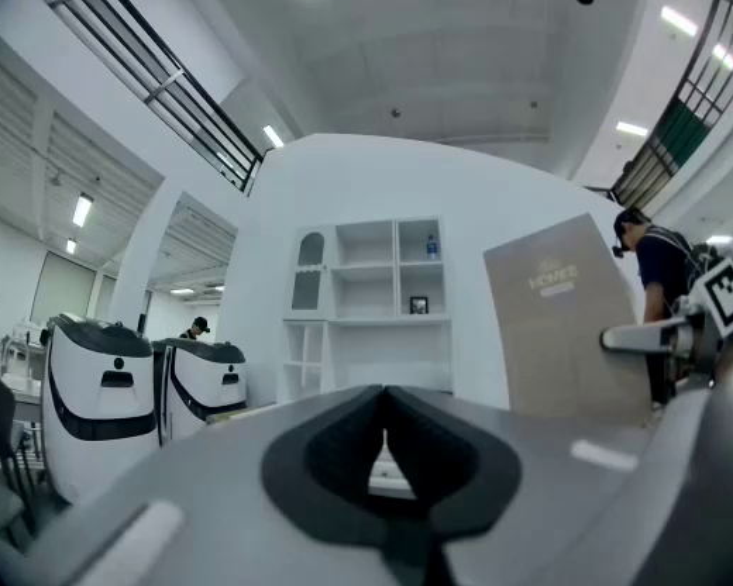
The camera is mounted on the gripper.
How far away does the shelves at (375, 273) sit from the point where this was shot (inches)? 55.4 in
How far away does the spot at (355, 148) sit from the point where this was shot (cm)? 213.6 cm
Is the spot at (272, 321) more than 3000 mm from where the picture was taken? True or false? false
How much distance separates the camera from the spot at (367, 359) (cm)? 138.8 cm
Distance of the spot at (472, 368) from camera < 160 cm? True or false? true
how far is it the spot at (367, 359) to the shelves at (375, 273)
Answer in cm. 57.7 cm
